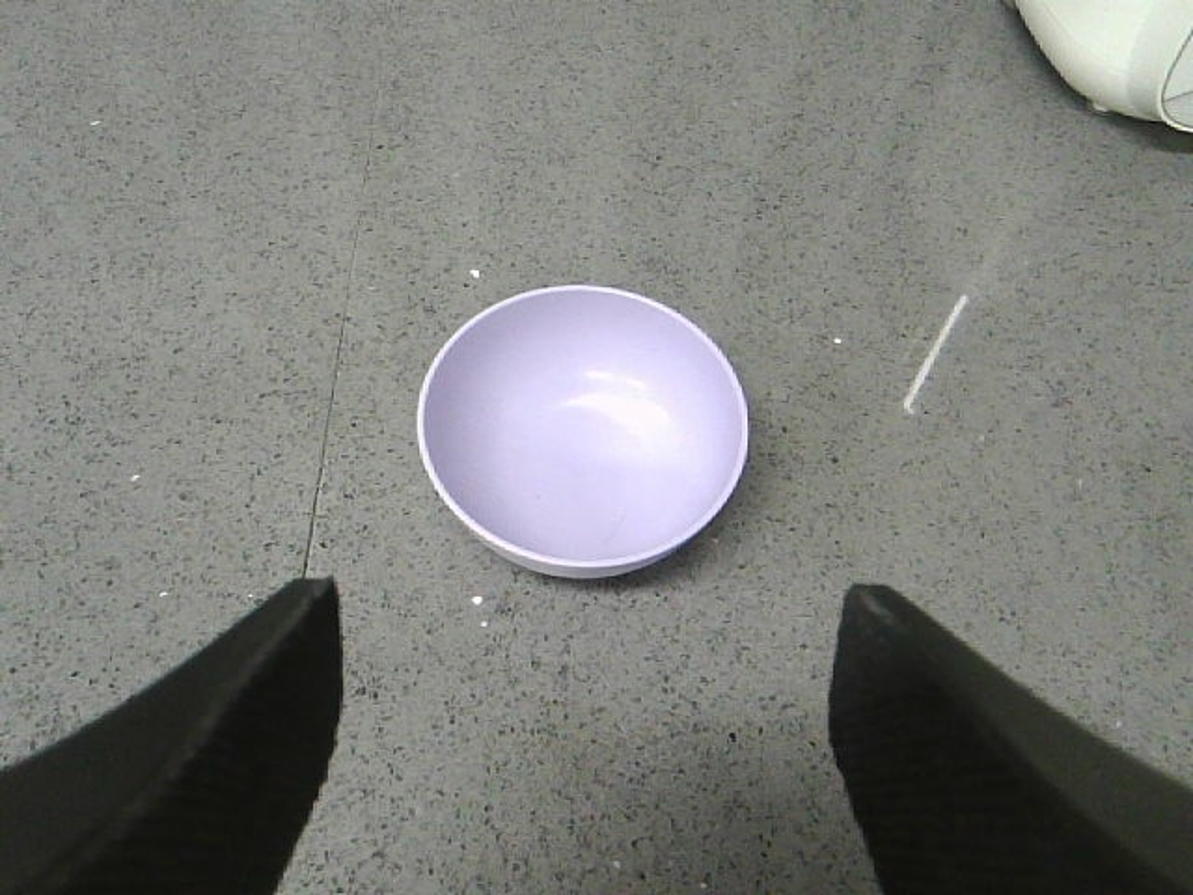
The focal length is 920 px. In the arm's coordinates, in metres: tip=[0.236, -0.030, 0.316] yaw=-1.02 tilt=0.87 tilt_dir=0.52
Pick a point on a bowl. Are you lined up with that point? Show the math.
Bowl: pixel (582, 426)
Where the gripper would land, going straight down: (553, 828)
Error right in the image ≈ 0.009 m
Error up in the image ≈ 0.166 m
Image right, in the arm's axes = (cos(yaw), sin(yaw)) = (cos(-1.02), sin(-1.02)) = (0.523, -0.852)
Image up, in the arm's axes = (-sin(yaw), cos(yaw)) = (0.852, 0.523)
Move = error right * image right + error up * image up = 0.009 * (0.523, -0.852) + 0.166 * (0.852, 0.523) = (0.146, 0.079) m
Goal = tip + move = (0.236, -0.030) + (0.146, 0.079) = (0.382, 0.049) m
Distance to move = sqrt(0.146^2 + 0.079^2) = 0.166 m
Lined up (within 0.02 m)? 0.166 >= 0.02, so no
